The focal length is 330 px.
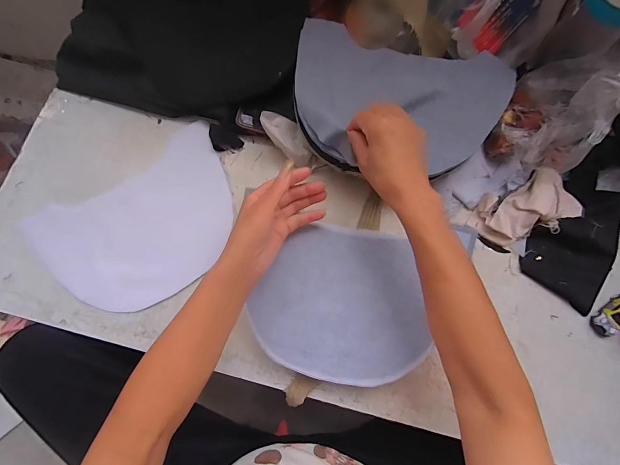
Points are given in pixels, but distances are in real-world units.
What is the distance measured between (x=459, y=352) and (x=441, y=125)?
26.9 cm

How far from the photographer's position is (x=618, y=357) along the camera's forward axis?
0.410 m

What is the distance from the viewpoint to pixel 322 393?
396 mm

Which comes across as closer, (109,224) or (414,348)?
(414,348)

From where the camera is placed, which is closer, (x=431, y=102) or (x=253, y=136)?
(x=431, y=102)

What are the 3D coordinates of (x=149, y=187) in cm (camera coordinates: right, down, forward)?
(-22.5, -6.2, 46.3)

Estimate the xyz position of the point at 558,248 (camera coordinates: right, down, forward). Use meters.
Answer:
(0.338, 0.022, 0.441)

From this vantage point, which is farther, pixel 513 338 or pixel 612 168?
pixel 612 168

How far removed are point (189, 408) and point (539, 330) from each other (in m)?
0.436

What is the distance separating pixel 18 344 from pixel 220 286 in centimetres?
30.4

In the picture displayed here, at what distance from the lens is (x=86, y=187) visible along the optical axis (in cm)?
46.9

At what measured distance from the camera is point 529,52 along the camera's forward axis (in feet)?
1.503

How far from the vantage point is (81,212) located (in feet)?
1.504

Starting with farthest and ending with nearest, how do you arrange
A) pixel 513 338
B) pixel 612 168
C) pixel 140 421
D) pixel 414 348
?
pixel 612 168
pixel 513 338
pixel 414 348
pixel 140 421

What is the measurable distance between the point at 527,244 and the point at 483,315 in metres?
0.214

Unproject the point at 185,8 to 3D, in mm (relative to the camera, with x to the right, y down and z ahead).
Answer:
(-187, -338, 502)

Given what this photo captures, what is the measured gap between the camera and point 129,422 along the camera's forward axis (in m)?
0.295

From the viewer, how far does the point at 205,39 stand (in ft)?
1.627

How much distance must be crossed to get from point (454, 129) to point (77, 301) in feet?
1.737

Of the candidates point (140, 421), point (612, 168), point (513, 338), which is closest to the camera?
point (140, 421)

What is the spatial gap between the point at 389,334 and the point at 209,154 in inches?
13.64

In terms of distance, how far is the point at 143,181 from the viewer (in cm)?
46.4

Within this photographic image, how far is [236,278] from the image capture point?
32.4cm
